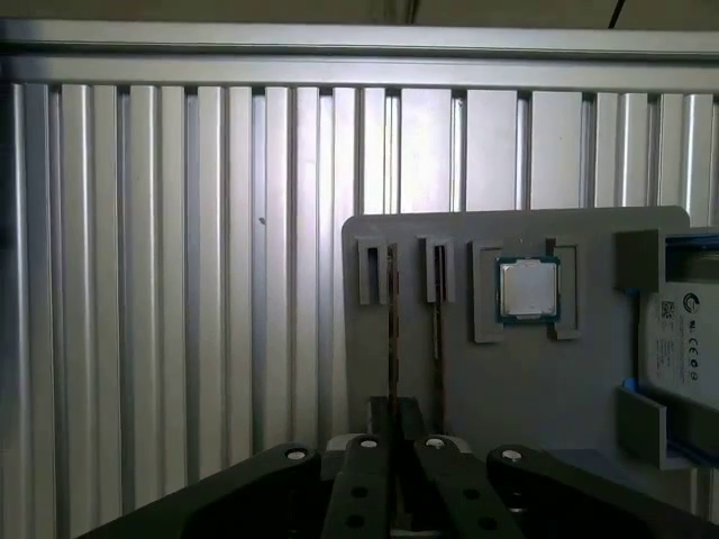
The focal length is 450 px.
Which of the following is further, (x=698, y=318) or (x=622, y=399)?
(x=622, y=399)

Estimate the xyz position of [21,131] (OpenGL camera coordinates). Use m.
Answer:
(-0.198, 0.083, -0.258)

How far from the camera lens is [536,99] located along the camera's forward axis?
0.859ft

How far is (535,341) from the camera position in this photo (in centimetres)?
26.1

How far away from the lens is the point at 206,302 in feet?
0.860

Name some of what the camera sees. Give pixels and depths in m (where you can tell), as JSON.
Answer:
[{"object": "processor chip", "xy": [528, 288], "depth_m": 0.248}, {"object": "ram", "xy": [392, 326]}, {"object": "ribbed aluminium table", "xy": [170, 282], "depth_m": 0.261}, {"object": "grey holder", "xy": [539, 383], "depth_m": 0.262}]

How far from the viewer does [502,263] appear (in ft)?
0.811

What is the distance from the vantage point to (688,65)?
10.38 inches

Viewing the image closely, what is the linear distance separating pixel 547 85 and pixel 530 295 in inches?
4.96

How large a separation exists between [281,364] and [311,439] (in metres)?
0.049

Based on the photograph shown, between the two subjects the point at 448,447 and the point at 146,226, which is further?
the point at 146,226

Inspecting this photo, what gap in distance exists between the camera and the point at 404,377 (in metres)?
0.261

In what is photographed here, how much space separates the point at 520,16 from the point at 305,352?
0.241m

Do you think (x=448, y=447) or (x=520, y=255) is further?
(x=520, y=255)

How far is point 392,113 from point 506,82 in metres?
0.070

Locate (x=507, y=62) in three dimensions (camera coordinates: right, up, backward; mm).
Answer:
(88, 127, -264)

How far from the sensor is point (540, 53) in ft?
0.858

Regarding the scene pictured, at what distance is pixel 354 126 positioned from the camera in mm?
261
